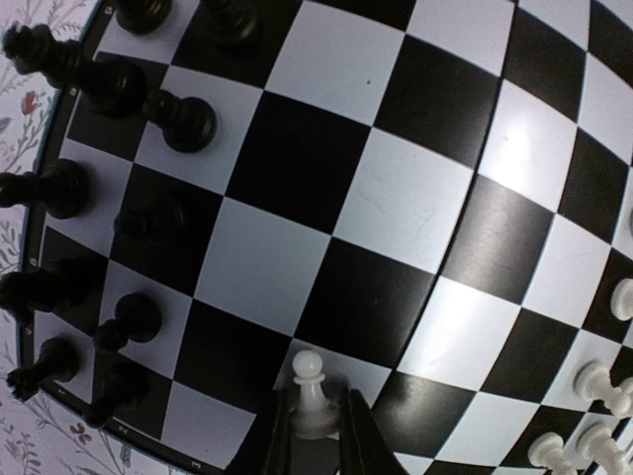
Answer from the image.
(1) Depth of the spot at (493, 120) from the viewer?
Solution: about 8.6 centimeters
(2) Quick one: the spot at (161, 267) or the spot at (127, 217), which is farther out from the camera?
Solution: the spot at (161, 267)
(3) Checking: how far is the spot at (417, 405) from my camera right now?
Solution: about 9.5 centimeters
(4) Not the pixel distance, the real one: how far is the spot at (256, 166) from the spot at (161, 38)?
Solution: about 5.3 centimeters
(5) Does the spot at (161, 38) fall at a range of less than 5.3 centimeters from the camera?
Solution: no
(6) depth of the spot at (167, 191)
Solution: about 9.1 centimeters
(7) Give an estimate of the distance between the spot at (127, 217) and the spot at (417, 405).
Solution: about 10.0 centimeters
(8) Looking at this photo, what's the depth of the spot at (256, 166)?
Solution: about 8.9 centimeters
